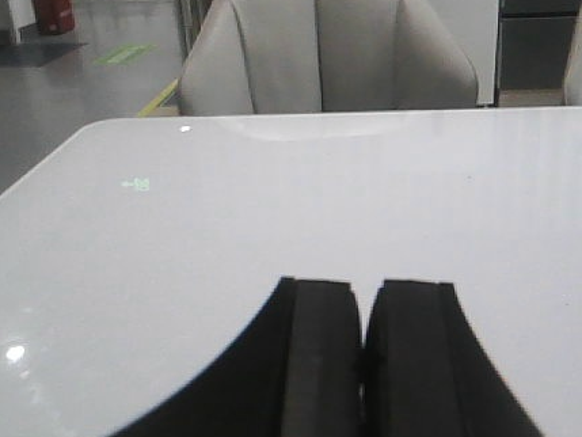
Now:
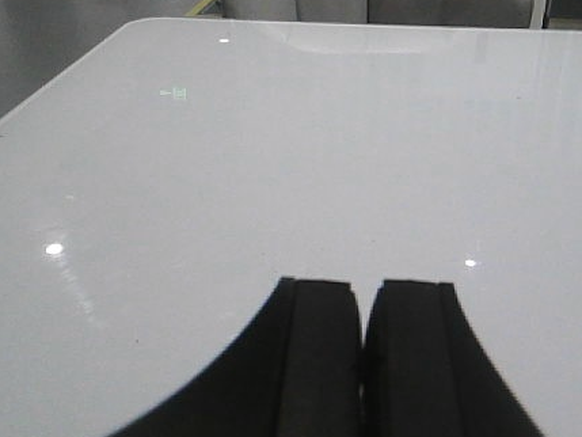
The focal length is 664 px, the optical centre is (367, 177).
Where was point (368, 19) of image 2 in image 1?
[323, 108]
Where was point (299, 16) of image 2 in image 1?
[255, 108]
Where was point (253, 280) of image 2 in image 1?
hidden
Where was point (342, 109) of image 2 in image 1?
[300, 198]
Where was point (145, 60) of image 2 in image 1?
[103, 162]
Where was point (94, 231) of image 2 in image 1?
[53, 343]
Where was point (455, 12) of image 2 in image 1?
[405, 95]
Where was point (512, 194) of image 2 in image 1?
[469, 272]
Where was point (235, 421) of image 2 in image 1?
on the gripper
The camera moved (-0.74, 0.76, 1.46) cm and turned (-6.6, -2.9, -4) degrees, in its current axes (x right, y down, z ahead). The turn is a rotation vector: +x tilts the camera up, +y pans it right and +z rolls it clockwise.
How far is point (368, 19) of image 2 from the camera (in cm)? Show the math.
In image 1: (323, 108)
Lens distortion: small
Corrected for the turn = (323, 108) rotated by (6.6, 2.9, 4) degrees = (364, 28)
Disparity in y = 28 - 19 = 9 px, too small to triangulate
Estimated depth ≈ 113.9 cm
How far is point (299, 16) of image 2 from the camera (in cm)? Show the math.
In image 1: (255, 108)
Lens distortion: small
Corrected for the turn = (255, 108) rotated by (6.6, 2.9, 4) degrees = (295, 24)
Disparity in y = 24 - 16 = 8 px, too small to triangulate
Estimated depth ≈ 109.2 cm
